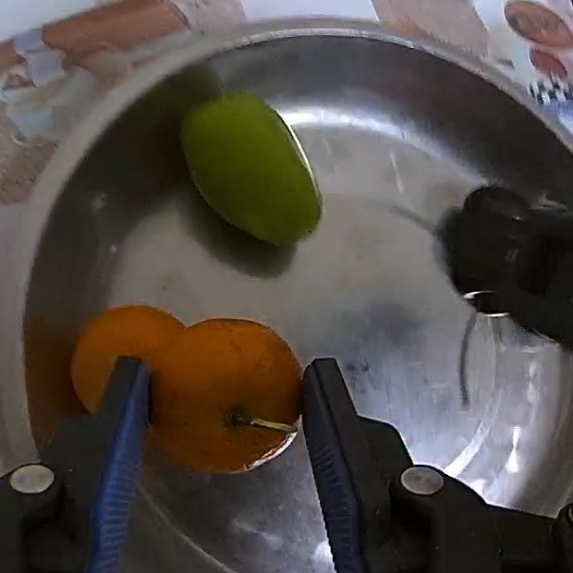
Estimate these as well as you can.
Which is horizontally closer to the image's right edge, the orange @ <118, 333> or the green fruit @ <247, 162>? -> the green fruit
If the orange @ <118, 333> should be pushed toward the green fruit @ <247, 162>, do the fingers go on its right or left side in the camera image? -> left
